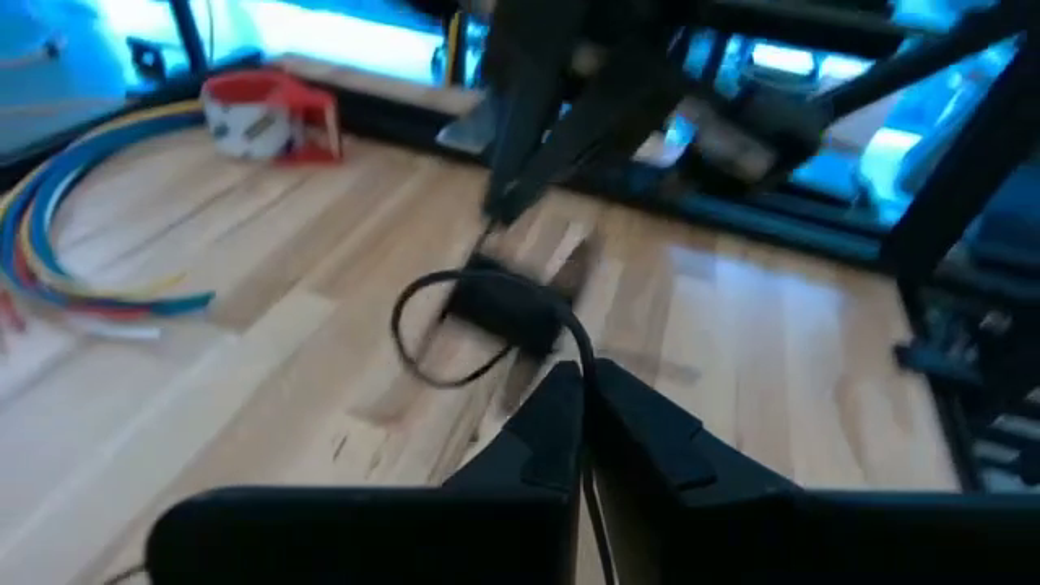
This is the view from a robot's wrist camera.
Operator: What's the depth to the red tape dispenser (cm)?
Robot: around 49.0 centimetres
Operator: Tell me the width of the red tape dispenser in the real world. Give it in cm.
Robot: around 12.1 centimetres
